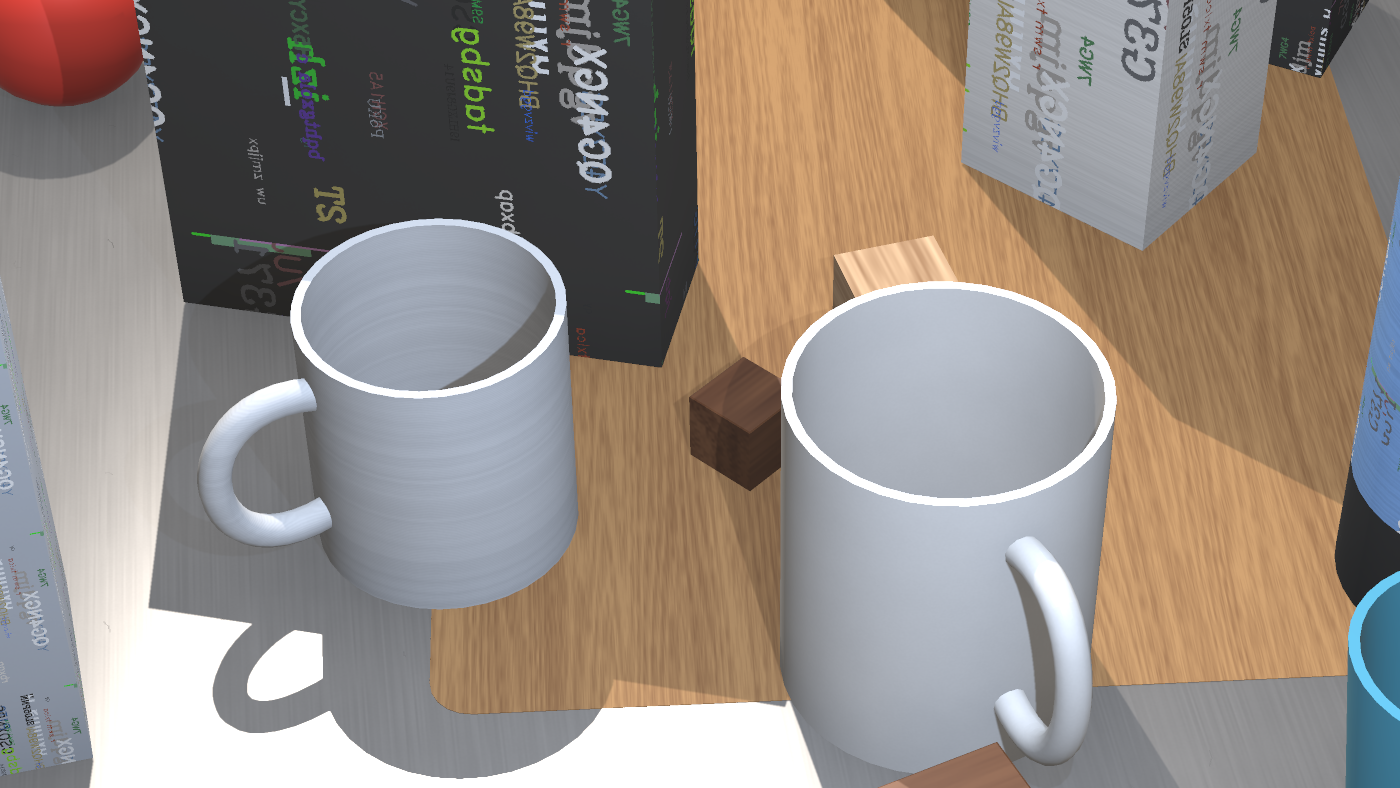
- the mug near (933,578) compared to the cube near (738,423), nearer: The mug.
- the surface at (636,89) or the surface at (873,169) farther away: The surface at (873,169).
- the surface at (321,428) observed depth: 89.5 cm.
